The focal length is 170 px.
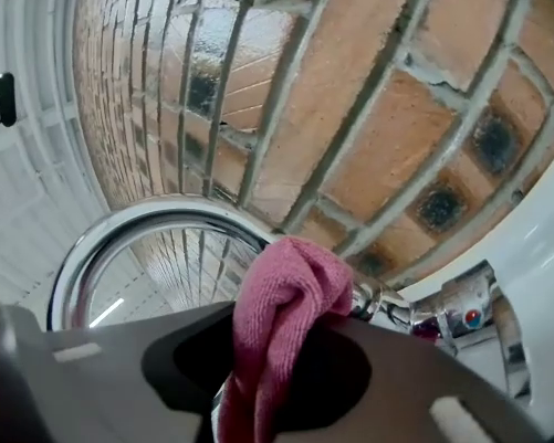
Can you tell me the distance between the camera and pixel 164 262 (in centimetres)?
69.6

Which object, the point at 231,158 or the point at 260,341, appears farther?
the point at 231,158

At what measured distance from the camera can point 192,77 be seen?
0.136 m

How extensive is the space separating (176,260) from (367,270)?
58.7cm

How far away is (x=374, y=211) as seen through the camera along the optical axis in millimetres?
131

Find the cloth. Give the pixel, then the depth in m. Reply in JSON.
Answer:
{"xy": [284, 312], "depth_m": 0.070}

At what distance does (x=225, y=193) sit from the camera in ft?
0.687

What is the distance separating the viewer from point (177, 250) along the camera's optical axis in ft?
1.489

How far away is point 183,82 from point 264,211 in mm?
186

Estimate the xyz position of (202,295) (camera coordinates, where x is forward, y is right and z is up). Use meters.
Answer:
(0.593, -0.290, -0.297)

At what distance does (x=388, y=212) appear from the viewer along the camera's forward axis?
0.125 m

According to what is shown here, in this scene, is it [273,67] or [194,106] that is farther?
[194,106]

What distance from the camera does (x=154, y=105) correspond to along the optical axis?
0.186m

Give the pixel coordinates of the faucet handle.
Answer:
(468, 316)

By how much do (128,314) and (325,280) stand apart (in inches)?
218.82

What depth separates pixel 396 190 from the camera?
0.114 meters

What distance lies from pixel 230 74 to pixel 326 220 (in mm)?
165

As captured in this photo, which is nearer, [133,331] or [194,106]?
[133,331]

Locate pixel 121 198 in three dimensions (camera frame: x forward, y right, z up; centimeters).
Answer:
(60.5, -74.6, 11.4)
